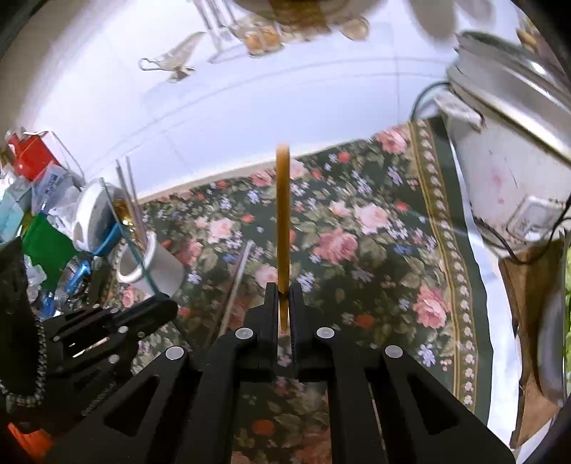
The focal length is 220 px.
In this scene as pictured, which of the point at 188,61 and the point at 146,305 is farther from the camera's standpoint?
the point at 188,61

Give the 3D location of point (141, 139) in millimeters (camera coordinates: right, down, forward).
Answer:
(-296, -208, 374)

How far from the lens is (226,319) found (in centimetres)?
29.1

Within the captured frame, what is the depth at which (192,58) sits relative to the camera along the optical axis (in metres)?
0.25

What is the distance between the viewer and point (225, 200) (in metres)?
0.43

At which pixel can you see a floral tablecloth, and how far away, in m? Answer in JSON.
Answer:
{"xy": [374, 232], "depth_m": 0.303}

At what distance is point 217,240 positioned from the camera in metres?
0.38

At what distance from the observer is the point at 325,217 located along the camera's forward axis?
0.34m

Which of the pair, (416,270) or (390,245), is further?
(390,245)

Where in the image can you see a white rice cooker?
(506, 171)

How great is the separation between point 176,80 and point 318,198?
0.33 metres

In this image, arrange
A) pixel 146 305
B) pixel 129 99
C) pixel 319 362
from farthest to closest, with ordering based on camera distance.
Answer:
pixel 129 99 → pixel 146 305 → pixel 319 362

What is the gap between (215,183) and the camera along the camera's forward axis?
1.491 feet

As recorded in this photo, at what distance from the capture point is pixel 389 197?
31.5 centimetres

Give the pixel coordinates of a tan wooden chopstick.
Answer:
(283, 214)

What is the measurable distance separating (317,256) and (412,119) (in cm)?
30.6

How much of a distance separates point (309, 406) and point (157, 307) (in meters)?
0.20

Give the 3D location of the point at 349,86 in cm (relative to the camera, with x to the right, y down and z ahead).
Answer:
(11.5, -24.1, 28.2)

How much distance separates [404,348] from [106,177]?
736 mm

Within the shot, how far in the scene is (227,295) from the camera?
0.31 meters
